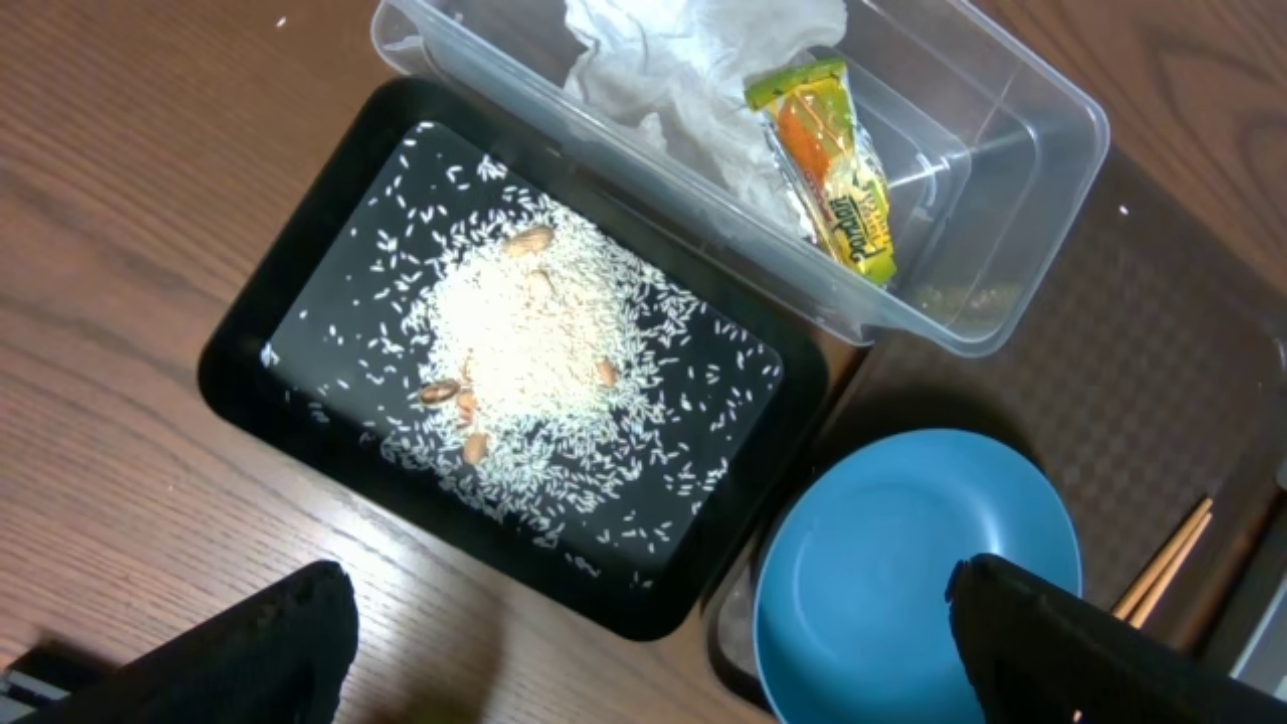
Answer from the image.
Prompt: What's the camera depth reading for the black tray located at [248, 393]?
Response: 33.5 cm or so.

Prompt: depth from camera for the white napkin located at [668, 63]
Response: 33.5 cm from the camera.

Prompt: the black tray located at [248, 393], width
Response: The black tray located at [248, 393]: about 29.7 cm.

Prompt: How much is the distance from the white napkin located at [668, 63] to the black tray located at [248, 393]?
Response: approx 27.6 cm

